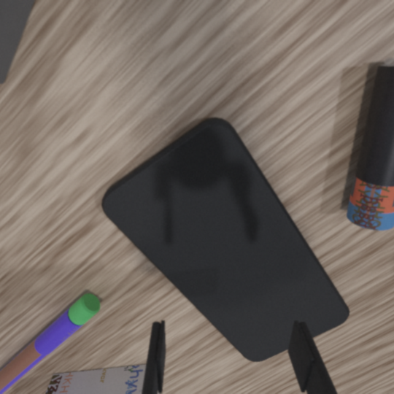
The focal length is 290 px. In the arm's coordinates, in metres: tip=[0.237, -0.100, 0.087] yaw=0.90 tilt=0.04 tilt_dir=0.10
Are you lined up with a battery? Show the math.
Battery: at (391, 142)
Going straight down, the gripper lands at: (218, 272)
Error right in the picture ≈ 0.066 m
Error up in the picture ≈ 0.075 m
Picture right, in the arm's axes = (cos(yaw), sin(yaw)) = (cos(0.90), sin(0.90)) = (0.622, 0.783)
Picture up, in the arm's axes = (-sin(yaw), cos(yaw)) = (-0.783, 0.622)
Move = error right × picture right + error up × picture up = 0.066 × (0.622, 0.783) + 0.075 × (-0.783, 0.622) = (-0.018, 0.098) m
Target = tip + move = (0.237, -0.100) + (-0.018, 0.098) = (0.219, -0.002) m
Length of the move = √((-0.018)² + 0.098²) = 0.100 m
Lined up (within 0.02 m)? 0.100 ≥ 0.02, so no
